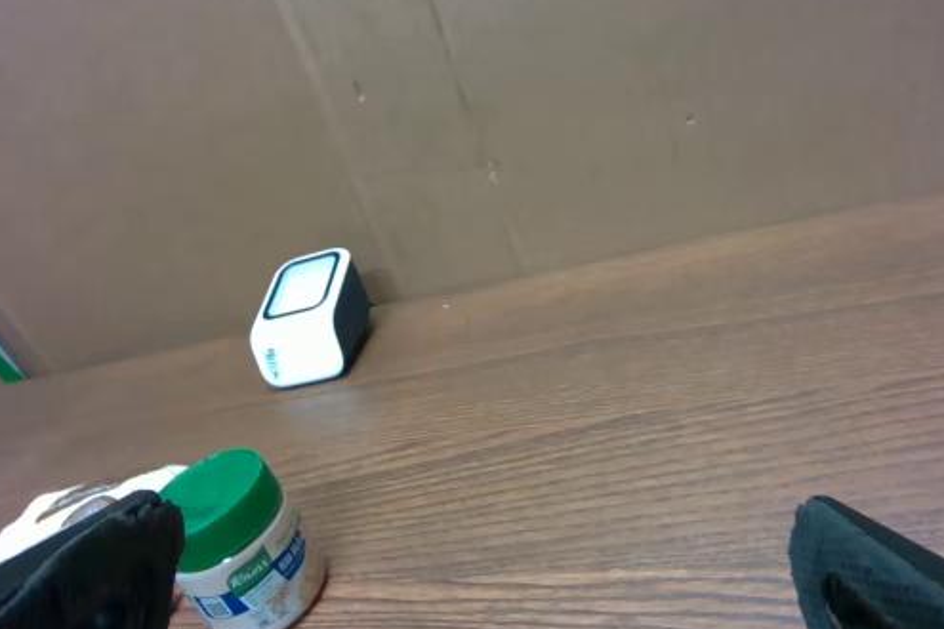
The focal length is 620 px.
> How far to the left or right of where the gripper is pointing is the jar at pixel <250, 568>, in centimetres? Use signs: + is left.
12.4
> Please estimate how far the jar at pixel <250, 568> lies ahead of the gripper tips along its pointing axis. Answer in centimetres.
15.1
